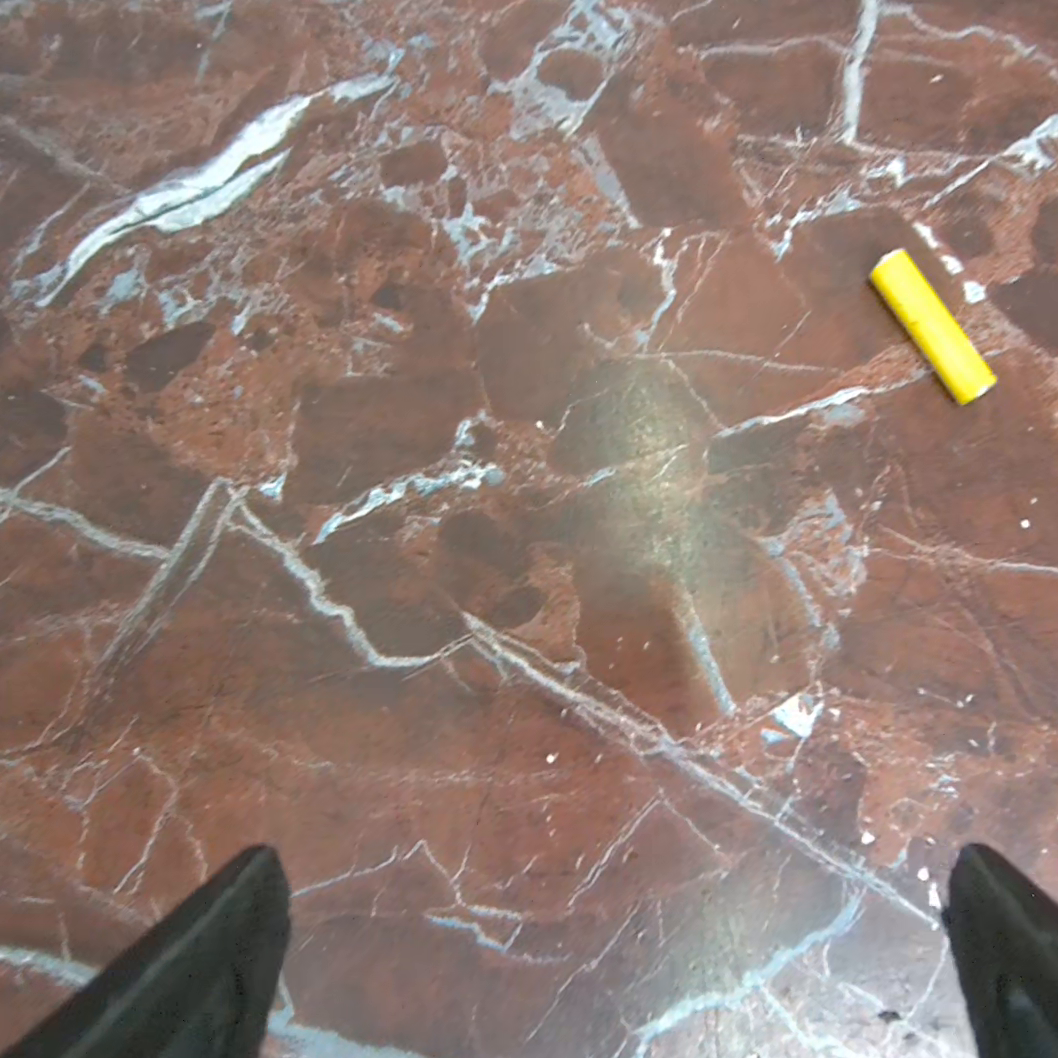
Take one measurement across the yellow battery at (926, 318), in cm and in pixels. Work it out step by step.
Actual size: about 4.4 cm
Endpoints: (883, 257), (980, 395)
Size in the image = sqrt((980 - 883)^2 + (395 - 257)^2) = 169 px
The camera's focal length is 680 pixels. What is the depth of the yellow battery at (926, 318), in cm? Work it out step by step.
Distance from the camera = focal length * actual size / size in the image = 680 * 4.4 / 169 = 17.7 cm
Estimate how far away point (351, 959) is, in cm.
17.4
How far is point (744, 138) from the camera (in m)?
0.200
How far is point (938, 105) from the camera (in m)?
0.199
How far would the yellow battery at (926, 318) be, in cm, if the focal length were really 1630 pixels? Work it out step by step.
Distance from the camera = focal length * actual size / size in the image = 1630 * 4.4 / 169 = 42.4 cm
